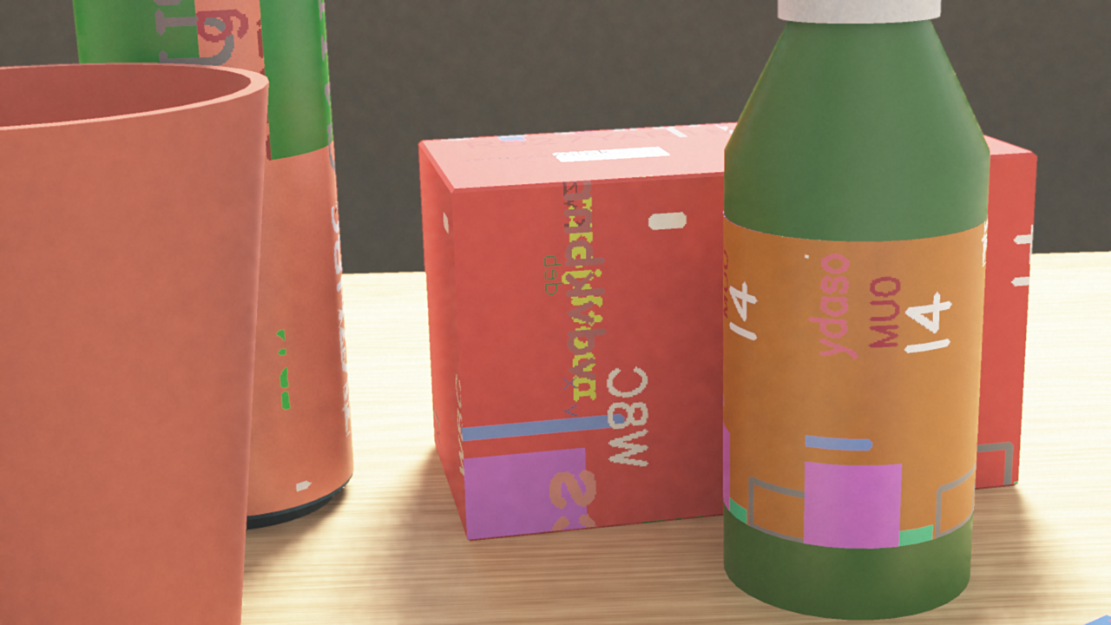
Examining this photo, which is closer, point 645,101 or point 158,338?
point 158,338

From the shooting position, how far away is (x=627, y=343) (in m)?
0.338

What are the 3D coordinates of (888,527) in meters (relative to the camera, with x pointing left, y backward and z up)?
(-0.063, -0.298, -0.041)

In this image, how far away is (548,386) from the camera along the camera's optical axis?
33.7 centimetres

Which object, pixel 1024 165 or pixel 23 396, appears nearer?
pixel 23 396

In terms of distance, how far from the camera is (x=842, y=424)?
0.962 ft

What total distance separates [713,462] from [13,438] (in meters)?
0.156

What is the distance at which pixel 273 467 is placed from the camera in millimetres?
348

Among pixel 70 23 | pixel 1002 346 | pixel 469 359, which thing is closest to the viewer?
pixel 469 359

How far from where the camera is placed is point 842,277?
28.6 centimetres

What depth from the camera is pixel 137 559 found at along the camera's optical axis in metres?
0.269

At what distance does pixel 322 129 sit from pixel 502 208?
48mm

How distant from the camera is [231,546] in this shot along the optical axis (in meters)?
0.290

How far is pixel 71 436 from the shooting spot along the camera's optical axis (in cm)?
25.5

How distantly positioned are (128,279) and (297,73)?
95mm

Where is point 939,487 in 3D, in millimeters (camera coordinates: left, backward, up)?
(-73, -300, -33)

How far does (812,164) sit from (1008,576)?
0.099 m

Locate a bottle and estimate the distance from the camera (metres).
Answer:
(853, 317), 0.287 metres
